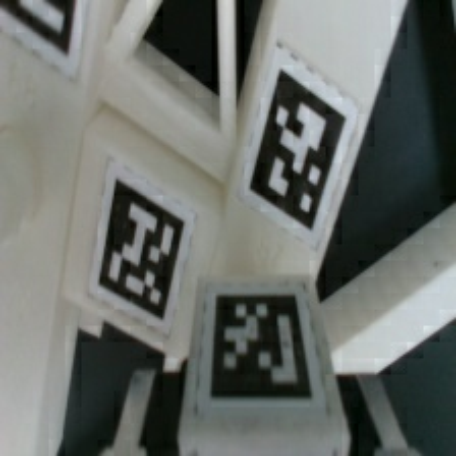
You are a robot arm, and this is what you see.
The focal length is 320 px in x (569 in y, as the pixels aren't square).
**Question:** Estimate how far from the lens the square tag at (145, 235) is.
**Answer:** 96 mm

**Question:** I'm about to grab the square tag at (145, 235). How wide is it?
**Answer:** 26 mm

